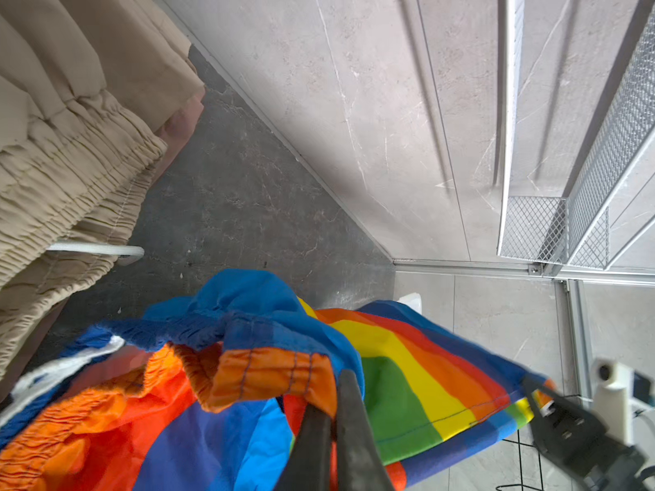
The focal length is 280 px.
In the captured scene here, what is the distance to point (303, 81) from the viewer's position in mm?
337

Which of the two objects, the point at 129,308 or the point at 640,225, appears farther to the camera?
the point at 640,225

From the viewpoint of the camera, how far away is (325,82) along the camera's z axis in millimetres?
333

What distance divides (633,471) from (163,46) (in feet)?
1.85

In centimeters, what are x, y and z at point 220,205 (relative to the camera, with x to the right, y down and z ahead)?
(-12.4, -4.5, 32.3)

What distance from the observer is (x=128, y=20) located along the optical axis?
0.17 m

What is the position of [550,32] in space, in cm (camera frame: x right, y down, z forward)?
(20.4, -18.2, 23.8)

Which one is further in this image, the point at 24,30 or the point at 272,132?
the point at 272,132

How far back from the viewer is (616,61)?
0.812 feet

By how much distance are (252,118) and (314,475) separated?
14.89 inches

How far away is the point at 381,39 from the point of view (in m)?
0.27

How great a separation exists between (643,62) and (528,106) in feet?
0.30

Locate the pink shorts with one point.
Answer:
(183, 118)

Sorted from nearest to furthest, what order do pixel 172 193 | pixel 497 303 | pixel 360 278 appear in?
pixel 172 193 → pixel 360 278 → pixel 497 303

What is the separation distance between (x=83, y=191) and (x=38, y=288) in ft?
0.16

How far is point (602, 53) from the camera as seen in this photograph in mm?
245

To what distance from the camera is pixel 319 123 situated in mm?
400

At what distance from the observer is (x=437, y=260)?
34.25 inches
